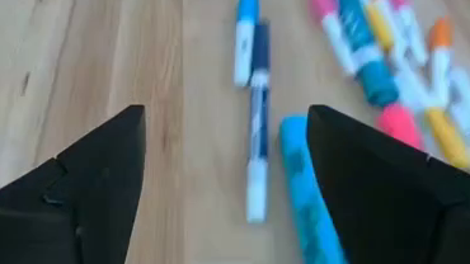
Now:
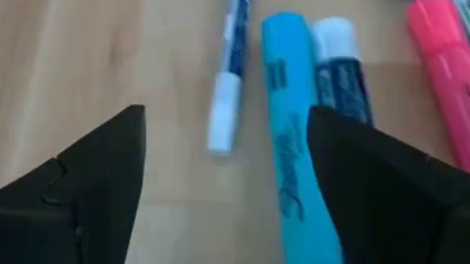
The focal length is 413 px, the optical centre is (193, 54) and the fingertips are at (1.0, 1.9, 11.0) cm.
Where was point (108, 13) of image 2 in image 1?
[157, 106]
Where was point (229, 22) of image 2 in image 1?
[255, 119]
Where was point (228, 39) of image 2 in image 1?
[256, 133]
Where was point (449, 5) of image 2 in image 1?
[407, 115]
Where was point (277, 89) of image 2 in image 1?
[296, 173]
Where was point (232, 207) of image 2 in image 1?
out of view
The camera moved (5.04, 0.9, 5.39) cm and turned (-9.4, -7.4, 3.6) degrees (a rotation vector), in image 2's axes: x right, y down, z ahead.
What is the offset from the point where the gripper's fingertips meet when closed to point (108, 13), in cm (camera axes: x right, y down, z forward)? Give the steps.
Same point in image 1: (157, 106)
Lens distortion: small
Without the rotation = (157, 106) rotated by (9.4, 7.4, -3.6) degrees = (212, 38)
Shift in x = 212 - 108 = 104 px
Pixels from centre = 212 - 193 = 19 px
Depth = (focal length * move right - pixels from centre * move ahead) / shift = (413 * 5.04 - 19 * 5.39) / 104 = (2081.52 - 102.41) / 104 = 1979.11 / 104 = 19.0 cm
Right of the camera = (x - centre x) * depth / focal length = (108 - 193) * 19.0 / 413 = -3.9 cm
Down from the camera = (y - centre y) * depth / focal length = (13 - 54) * 19.0 / 413 = -1.9 cm
Offset = (right, down, depth) - fingertips = (-3.9, -1.9, 19.0) - (1.0, 1.9, 11.0) = (-4.9, -3.8, 8.0) cm
Would closing now pinch that exact spot? no
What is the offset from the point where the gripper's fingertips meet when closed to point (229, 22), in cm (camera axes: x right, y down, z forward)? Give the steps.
Same point in image 1: (255, 119)
Lens distortion: small
Without the rotation = (255, 119) rotated by (9.4, 7.4, -3.6) degrees = (312, 46)
Shift in x = 312 - 229 = 83 px
Pixels from centre = 312 - 193 = 119 px
Depth = (focal length * move right - pixels from centre * move ahead) / shift = (413 * 5.04 - 119 * 5.39) / 83 = (2081.52 - 641.41) / 83 = 1440.11 / 83 = 17.4 cm
Right of the camera = (x - centre x) * depth / focal length = (229 - 193) * 17.4 / 413 = 1.5 cm
Down from the camera = (y - centre y) * depth / focal length = (22 - 54) * 17.4 / 413 = -1.3 cm
Offset = (right, down, depth) - fingertips = (1.5, -1.3, 17.4) - (1.0, 1.9, 11.0) = (0.5, -3.2, 6.4) cm
Would closing now pinch that exact spot? no
